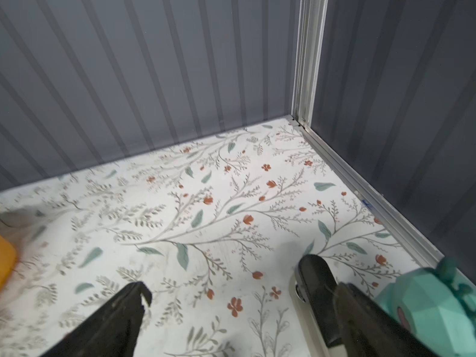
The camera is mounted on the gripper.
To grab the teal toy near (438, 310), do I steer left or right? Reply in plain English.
With respect to the fingers, the teal toy near (438, 310) is located on the right.

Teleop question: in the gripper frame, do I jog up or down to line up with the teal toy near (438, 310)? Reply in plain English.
To aim directly at the teal toy near (438, 310), the end effector must shift, in its own frame, down.

